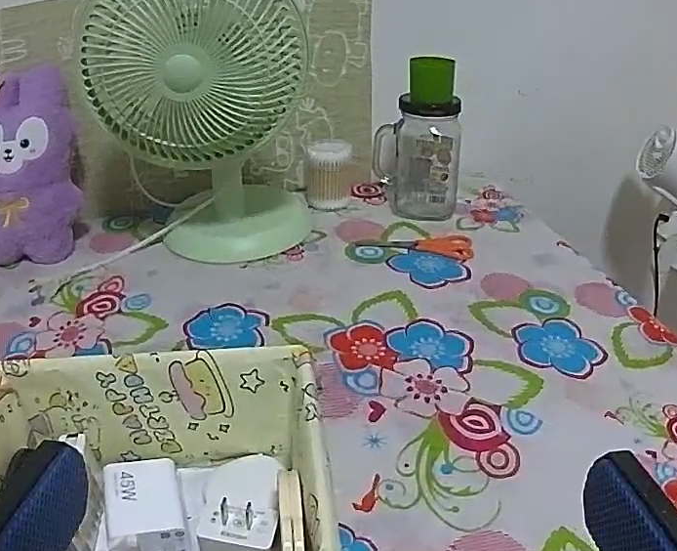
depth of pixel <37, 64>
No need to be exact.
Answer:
62 centimetres
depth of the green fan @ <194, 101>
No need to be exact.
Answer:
50 centimetres
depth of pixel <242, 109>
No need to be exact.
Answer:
51 centimetres
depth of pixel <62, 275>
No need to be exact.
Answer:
60 centimetres
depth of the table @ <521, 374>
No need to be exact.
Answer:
46 centimetres
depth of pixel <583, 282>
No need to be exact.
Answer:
58 centimetres
